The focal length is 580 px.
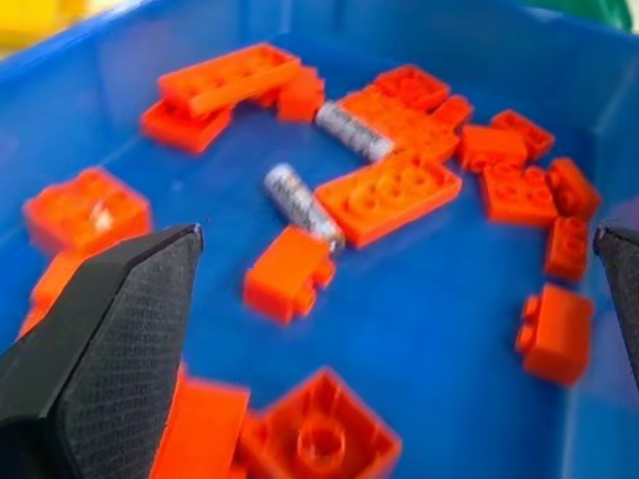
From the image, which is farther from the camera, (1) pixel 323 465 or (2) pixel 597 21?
(2) pixel 597 21

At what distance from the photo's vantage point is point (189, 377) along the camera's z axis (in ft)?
0.614

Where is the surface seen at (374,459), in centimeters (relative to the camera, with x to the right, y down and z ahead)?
(1.5, 5.9, 15.8)

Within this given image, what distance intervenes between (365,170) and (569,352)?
11.3 centimetres

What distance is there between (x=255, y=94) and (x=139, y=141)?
0.058 metres

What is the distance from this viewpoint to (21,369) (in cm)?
6.2

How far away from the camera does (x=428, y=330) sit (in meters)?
0.211

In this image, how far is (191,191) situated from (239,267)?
48 millimetres

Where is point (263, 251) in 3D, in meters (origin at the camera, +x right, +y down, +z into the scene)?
(-0.022, 0.004, 0.230)

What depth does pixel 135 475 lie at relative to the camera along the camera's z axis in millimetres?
74

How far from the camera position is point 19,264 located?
0.685ft

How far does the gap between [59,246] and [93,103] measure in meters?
0.066

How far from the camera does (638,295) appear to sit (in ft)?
0.285

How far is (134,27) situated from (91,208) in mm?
87

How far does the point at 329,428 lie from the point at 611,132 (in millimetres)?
244

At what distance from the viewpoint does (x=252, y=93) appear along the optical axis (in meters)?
0.275

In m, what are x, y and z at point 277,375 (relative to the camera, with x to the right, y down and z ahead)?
(-0.013, 0.044, 0.191)

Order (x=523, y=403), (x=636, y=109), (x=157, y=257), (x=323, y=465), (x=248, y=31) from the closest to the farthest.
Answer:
1. (x=157, y=257)
2. (x=323, y=465)
3. (x=523, y=403)
4. (x=636, y=109)
5. (x=248, y=31)

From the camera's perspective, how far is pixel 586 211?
10.17 inches

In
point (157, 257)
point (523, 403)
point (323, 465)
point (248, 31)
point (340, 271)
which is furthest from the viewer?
point (248, 31)

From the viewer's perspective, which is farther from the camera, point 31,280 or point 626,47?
point 626,47

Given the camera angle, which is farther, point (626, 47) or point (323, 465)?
point (626, 47)

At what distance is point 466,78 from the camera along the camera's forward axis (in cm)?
34.1
